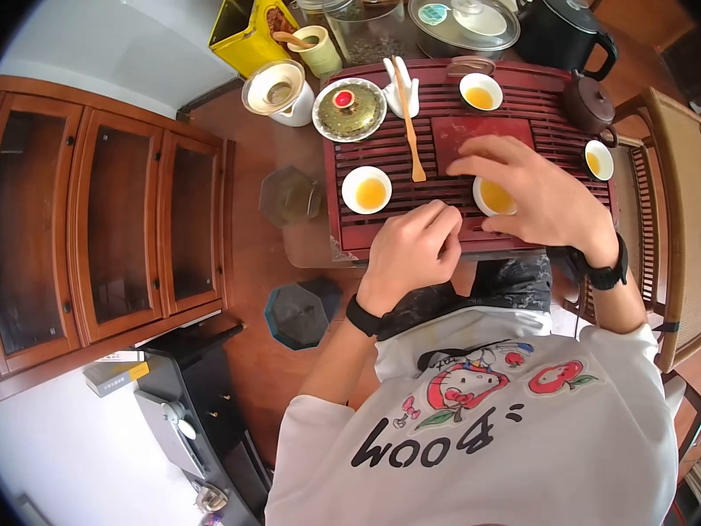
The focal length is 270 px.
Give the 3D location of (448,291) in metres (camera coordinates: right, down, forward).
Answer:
(0.197, 0.057, 0.521)

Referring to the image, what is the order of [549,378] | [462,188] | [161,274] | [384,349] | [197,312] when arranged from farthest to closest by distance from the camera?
[197,312], [161,274], [384,349], [462,188], [549,378]

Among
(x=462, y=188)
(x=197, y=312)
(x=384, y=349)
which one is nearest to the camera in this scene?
(x=462, y=188)

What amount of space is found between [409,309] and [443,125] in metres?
0.329

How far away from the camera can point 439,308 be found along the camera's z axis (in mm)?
509

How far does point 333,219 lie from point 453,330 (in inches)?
10.69

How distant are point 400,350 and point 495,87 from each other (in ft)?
1.488

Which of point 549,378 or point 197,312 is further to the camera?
point 197,312

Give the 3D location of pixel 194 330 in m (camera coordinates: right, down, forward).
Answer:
(-0.886, 0.379, 1.316)

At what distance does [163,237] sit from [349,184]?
0.865 metres

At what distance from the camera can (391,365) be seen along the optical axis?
49.5cm

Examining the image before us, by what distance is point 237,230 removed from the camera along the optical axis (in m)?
1.201

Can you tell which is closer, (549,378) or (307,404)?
(549,378)

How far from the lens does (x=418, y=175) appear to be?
311 millimetres

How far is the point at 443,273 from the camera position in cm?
29.0

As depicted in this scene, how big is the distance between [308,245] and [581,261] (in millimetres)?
367

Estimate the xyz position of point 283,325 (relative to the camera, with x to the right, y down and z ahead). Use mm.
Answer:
(-236, 217, 909)

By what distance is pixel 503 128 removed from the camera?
28.4cm

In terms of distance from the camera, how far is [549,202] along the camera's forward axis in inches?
7.04

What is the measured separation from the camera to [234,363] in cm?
122.5

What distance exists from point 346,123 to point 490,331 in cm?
39.0

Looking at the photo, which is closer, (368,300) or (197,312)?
(368,300)

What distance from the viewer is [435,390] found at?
1.003 ft
